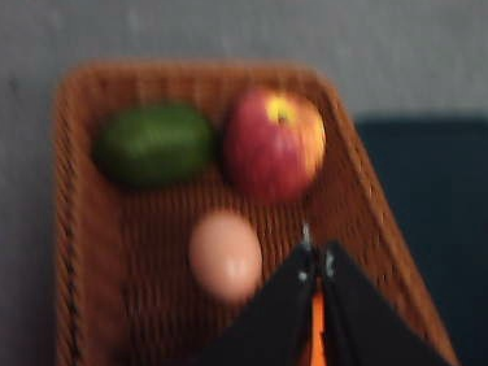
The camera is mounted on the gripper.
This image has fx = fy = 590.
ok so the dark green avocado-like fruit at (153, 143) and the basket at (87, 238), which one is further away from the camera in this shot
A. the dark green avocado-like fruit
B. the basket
A. the dark green avocado-like fruit
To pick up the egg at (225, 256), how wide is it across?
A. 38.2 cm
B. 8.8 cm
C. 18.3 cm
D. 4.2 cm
D. 4.2 cm
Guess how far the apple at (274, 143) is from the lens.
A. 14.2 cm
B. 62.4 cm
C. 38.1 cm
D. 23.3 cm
C. 38.1 cm
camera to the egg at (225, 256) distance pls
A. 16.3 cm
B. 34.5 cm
B. 34.5 cm
